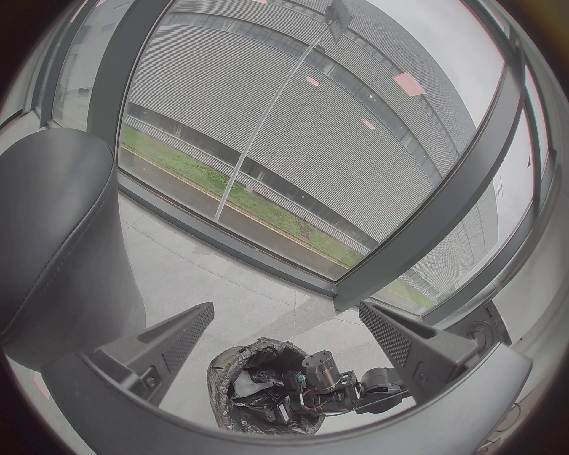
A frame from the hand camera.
Looking through the camera, the point at 350,280 is about 74.8 cm away.
The estimated depth of the point at 286,353 from the camera is 27.7 cm.
The depth at the point at 356,317 is 78.8 cm.
Seen from the camera, the point at 378,286 lies at a depth of 60.5 cm.
In this image, the depth of the point at 394,182 is roughly 51.0 cm.
Out of the point at 236,136 and the point at 339,355, closest to the camera is the point at 236,136.
The vector from the point at 350,280 to the point at 394,182 has a length of 52.0 cm.
